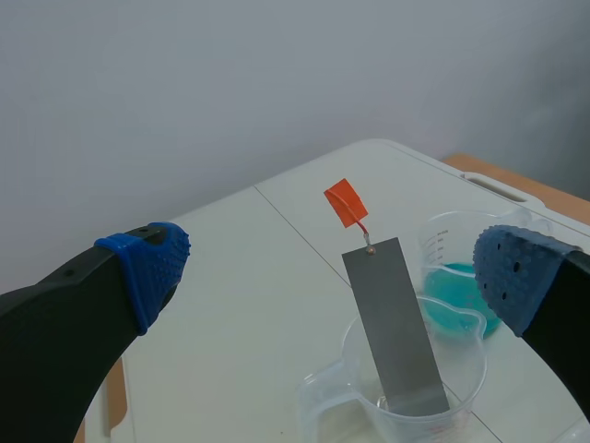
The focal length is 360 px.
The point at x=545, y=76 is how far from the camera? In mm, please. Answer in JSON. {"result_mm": 1072}
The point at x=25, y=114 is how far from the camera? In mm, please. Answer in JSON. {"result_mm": 555}
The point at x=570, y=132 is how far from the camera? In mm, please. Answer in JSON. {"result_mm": 1295}
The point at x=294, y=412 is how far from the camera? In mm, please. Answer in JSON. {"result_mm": 309}
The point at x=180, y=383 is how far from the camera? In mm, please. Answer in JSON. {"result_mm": 350}
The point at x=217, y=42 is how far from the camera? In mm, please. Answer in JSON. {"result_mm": 636}
